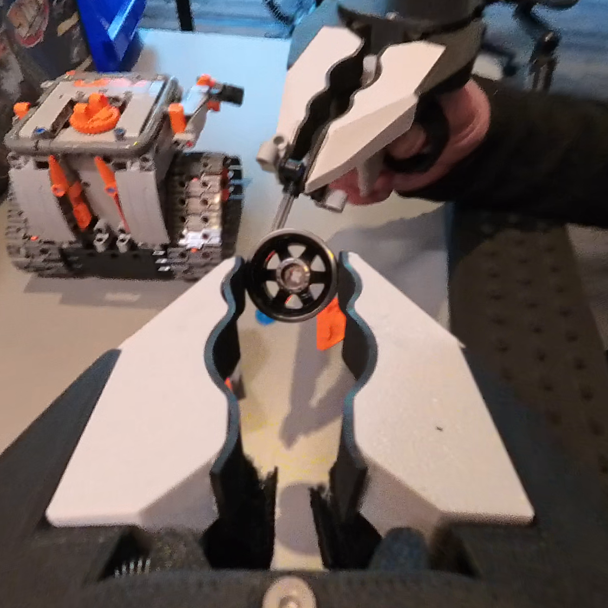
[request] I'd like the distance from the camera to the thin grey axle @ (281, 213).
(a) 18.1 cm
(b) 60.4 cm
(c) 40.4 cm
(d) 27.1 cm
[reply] (a)
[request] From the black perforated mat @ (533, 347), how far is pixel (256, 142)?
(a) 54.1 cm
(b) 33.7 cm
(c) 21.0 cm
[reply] (b)
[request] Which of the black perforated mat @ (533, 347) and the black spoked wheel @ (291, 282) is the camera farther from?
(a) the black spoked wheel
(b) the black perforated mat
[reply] (b)
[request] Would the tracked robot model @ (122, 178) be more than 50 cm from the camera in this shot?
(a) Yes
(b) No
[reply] (b)
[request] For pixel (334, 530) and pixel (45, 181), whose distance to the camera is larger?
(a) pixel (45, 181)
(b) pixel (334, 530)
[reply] (a)
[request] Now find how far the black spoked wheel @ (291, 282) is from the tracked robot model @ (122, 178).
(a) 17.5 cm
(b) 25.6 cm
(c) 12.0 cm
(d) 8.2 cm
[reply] (a)
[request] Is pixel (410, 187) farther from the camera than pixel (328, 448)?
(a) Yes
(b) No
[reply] (a)
